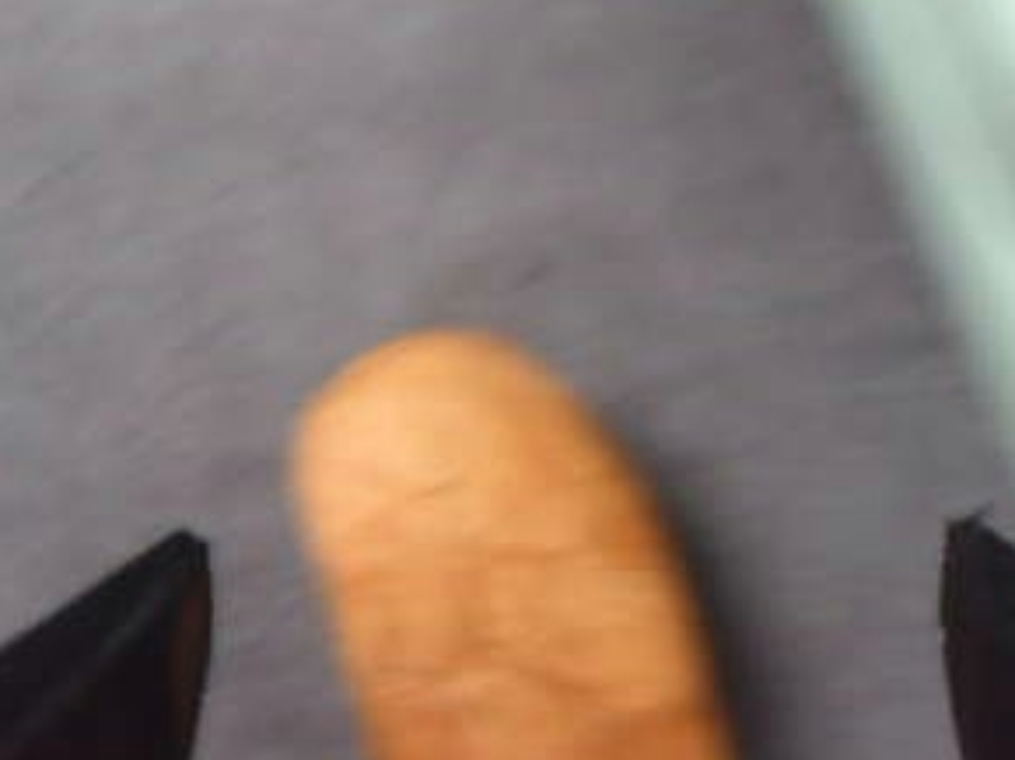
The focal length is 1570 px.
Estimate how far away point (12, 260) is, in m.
0.292
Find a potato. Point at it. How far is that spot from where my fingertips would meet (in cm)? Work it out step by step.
Where the fingertips would meet: at (586, 581), depth ≈ 12.3 cm
Potato: at (512, 600), depth ≈ 22.2 cm
Ahead = object depth − fingertip depth = 22.2 − 12.3 = 9.9 cm
Right of the fingertips ≈ -1.0 cm
Down from the fingertips ≈ 2.7 cm
Total distance = √(ahead² + right² + down²) = √(9.9² + (-1.0)² + 2.7²) = 10.3 cm
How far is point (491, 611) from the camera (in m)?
0.221
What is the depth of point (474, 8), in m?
0.322
